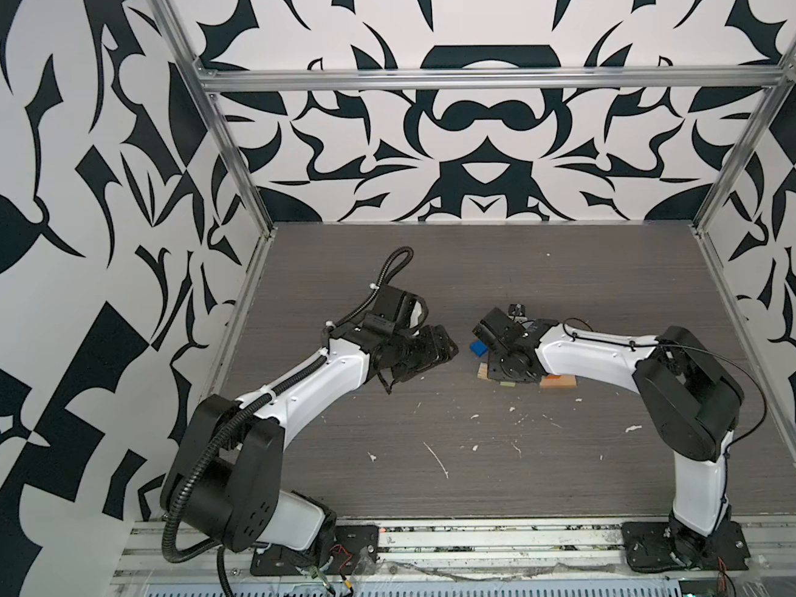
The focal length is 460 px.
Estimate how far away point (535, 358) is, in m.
0.682
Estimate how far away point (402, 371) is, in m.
0.804
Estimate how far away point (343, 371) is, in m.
0.579
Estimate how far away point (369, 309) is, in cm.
70.9
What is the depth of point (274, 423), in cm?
45.5
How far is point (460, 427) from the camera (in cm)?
89.2
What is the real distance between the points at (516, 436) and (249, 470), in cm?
55.4
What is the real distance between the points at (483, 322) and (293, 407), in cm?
35.8
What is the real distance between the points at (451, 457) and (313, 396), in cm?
41.9
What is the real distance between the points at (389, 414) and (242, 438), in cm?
49.0
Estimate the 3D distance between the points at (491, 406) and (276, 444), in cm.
52.9
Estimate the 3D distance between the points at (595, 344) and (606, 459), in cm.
36.2
